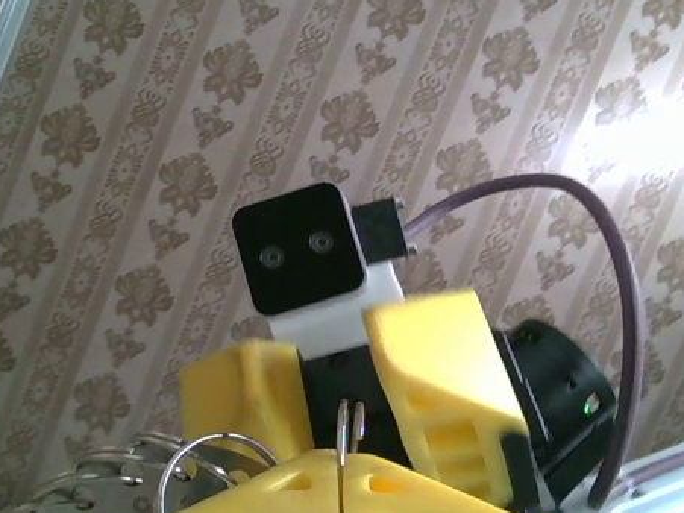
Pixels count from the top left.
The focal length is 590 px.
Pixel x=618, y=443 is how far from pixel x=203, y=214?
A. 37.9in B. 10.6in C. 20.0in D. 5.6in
C
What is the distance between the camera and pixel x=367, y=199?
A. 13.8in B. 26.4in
B
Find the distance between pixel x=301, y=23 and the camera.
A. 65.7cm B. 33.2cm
A
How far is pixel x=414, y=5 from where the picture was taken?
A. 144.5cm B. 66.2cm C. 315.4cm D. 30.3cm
B
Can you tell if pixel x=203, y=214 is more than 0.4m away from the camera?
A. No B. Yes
B
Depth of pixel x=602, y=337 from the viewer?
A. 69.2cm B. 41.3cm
A
